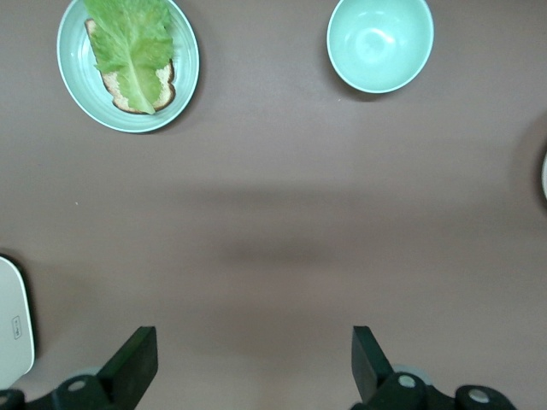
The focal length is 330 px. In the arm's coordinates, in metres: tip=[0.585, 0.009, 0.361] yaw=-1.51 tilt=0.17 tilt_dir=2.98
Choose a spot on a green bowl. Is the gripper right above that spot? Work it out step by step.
Green bowl: at (379, 38)
Spot straight below the gripper: (277, 190)
Error right in the image ≈ 0.144 m
Error up in the image ≈ 0.214 m
Image right, in the arm's axes = (cos(yaw), sin(yaw)) = (cos(-1.51), sin(-1.51)) = (0.061, -0.998)
Image up, in the arm's axes = (-sin(yaw), cos(yaw)) = (0.998, 0.061)
Move = error right × image right + error up × image up = 0.144 × (0.061, -0.998) + 0.214 × (0.998, 0.061) = (0.222, -0.131) m
Target = tip + move = (0.585, 0.009) + (0.222, -0.131) = (0.807, -0.122) m
Length of the move = √(0.222² + (-0.131)²) = 0.258 m
Lined up (within 0.02 m)? 0.258 ≥ 0.02, so no
